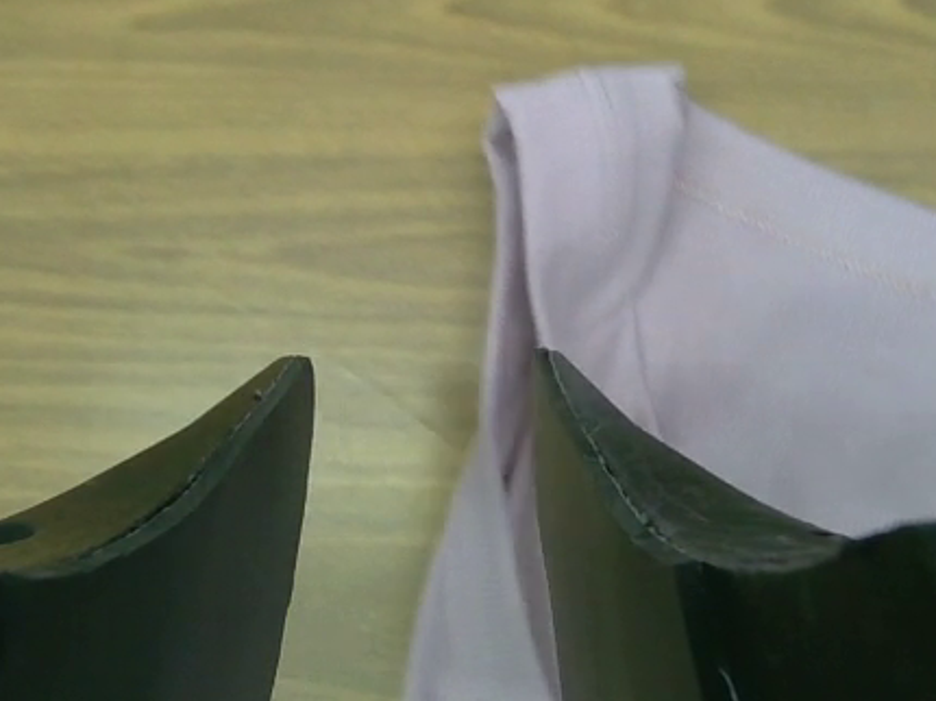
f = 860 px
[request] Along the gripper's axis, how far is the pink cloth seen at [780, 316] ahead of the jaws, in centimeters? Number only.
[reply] 5
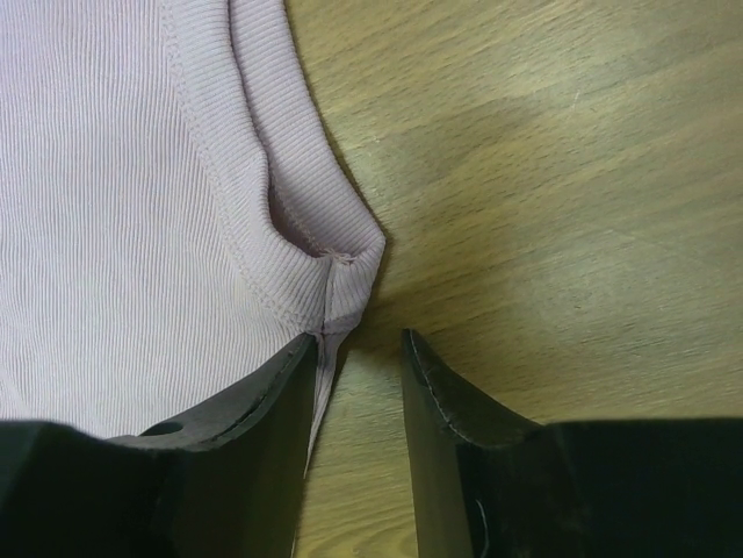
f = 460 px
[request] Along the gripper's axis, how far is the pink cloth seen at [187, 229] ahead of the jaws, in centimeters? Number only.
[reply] 3
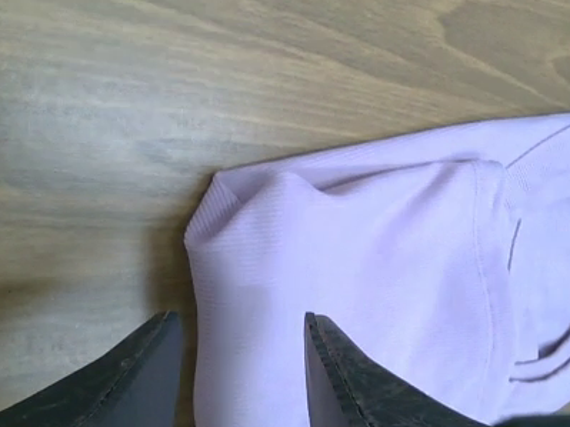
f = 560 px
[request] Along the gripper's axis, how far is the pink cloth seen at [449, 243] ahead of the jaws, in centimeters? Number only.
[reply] 9
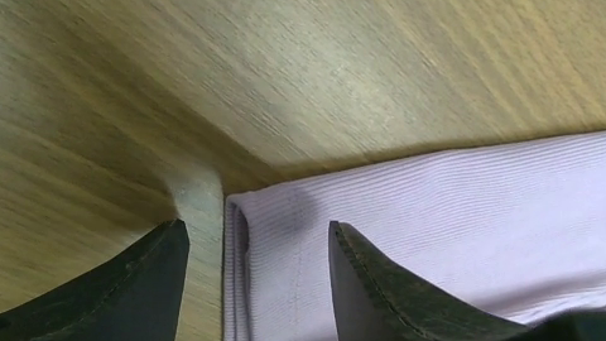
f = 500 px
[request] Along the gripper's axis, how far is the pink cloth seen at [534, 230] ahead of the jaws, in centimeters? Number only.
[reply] 4
